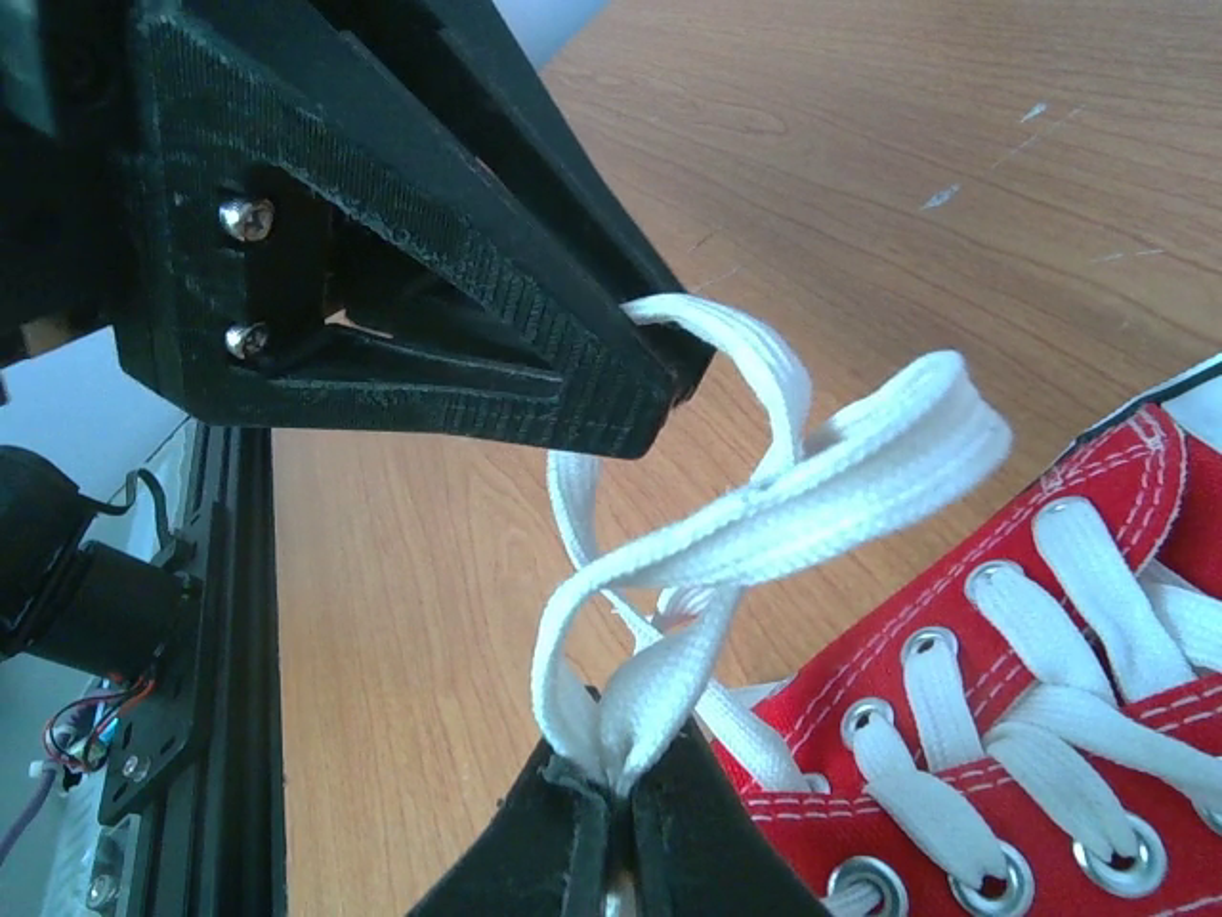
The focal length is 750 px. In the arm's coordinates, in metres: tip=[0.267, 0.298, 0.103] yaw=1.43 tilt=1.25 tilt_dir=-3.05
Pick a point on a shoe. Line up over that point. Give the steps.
Shoe: at (1032, 746)
Where the gripper would land: (743, 794)
Gap right in the image ≈ 0.043 m
Gap up in the image ≈ -0.006 m, after correcting for the viewing angle (in raw pixels, the point is above the landing spot)
Image right, in the arm's axes = (cos(yaw), sin(yaw)) = (cos(1.43), sin(1.43)) = (0.140, 0.990)
Image up, in the arm's axes = (-sin(yaw), cos(yaw)) = (-0.990, 0.140)
Move = gap right × image right + gap up × image up = 0.043 × (0.140, 0.990) + (-0.006) × (-0.990, 0.140) = (0.012, 0.042) m
New position = tip + move = (0.267, 0.298) + (0.012, 0.042) = (0.279, 0.340) m
Distance to move = √(0.012² + 0.042²) = 0.044 m
Lined up before the move (within 0.02 m)? 0.044 ≥ 0.02, so no
